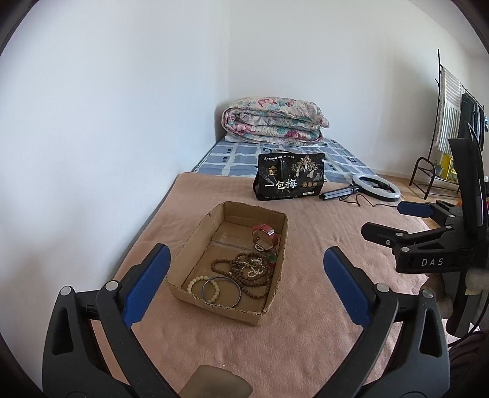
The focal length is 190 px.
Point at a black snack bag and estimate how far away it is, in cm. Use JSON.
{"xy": [284, 176], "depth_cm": 58.7}
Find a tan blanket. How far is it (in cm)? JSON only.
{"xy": [291, 344], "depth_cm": 22.2}
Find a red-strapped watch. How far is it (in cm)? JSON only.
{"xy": [262, 227], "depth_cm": 38.7}
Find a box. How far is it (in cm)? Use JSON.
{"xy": [223, 234], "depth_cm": 44.2}
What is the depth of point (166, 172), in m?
0.603
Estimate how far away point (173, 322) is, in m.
0.248
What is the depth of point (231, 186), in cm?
67.3
